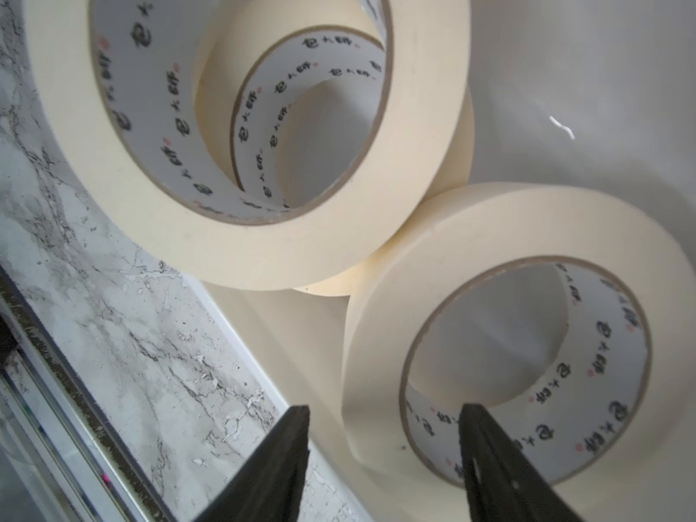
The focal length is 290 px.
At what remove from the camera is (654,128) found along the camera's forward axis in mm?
111

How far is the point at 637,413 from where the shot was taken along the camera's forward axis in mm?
88

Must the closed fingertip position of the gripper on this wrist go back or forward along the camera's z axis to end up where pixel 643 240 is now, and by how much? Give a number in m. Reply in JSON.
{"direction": "back", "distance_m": 0.019}

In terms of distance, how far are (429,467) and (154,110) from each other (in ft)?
0.461

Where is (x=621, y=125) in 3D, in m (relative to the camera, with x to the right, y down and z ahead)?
(0.118, -0.054, 0.115)

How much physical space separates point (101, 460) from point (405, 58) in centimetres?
31.5

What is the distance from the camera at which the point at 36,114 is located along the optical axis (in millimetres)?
233

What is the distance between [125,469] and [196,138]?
24.1 centimetres

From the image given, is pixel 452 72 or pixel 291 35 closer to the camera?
pixel 452 72

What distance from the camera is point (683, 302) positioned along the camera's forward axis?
79mm

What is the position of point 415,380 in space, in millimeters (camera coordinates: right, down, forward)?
(36, 58, 150)

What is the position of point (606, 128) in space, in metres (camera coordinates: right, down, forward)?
(0.113, -0.054, 0.116)

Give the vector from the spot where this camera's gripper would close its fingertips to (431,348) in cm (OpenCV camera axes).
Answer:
(3.4, -0.8, 5.2)

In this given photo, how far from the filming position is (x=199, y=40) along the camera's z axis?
0.358 feet

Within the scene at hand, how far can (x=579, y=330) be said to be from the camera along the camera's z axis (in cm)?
11.2

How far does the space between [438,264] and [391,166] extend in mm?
29

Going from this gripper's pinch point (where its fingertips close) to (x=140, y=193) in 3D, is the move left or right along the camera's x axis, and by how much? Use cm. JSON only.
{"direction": "left", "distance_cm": 7.0}

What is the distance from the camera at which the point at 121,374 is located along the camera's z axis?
8.87 inches

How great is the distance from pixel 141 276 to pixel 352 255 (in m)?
0.189

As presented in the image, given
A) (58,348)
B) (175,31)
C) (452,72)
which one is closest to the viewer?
(452,72)

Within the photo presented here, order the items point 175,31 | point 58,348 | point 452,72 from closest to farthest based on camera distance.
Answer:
point 452,72 < point 175,31 < point 58,348

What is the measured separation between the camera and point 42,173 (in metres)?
0.237

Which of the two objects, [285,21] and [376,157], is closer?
[376,157]

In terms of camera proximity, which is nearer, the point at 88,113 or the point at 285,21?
the point at 88,113

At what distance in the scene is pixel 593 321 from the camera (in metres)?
0.102

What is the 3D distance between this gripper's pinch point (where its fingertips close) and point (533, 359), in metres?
0.086

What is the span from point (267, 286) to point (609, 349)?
0.395 feet
